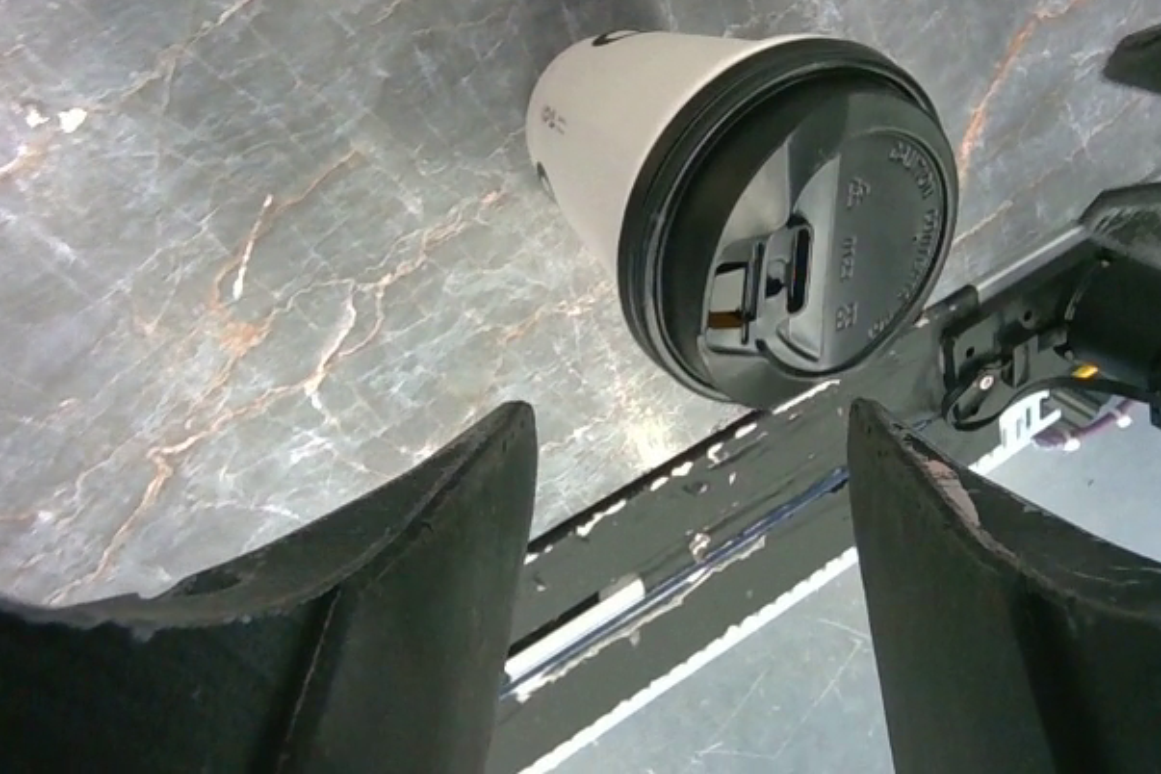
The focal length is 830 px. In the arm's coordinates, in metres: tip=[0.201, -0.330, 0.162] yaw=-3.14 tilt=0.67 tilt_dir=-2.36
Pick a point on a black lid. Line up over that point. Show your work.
Black lid: pixel (790, 210)
Going straight down, the gripper lands at: (461, 201)
Offset right in the picture ≈ 0.039 m
Offset up in the picture ≈ 0.026 m
Picture right, in the arm's axes = (cos(yaw), sin(yaw)) = (cos(-3.14), sin(-3.14)) = (-1.000, -0.002)
Picture up, in the arm's axes = (-sin(yaw), cos(yaw)) = (0.002, -1.000)
Move = offset right × picture right + offset up × picture up = 0.039 × (-1.000, -0.002) + 0.026 × (0.002, -1.000) = (-0.039, -0.026) m
New position = tip + move = (0.201, -0.330) + (-0.039, -0.026) = (0.162, -0.356) m
Distance to move = √((-0.039)² + (-0.026)²) = 0.047 m
Lined up before moving (within 0.02 m)? 0.047 ≥ 0.02, so no
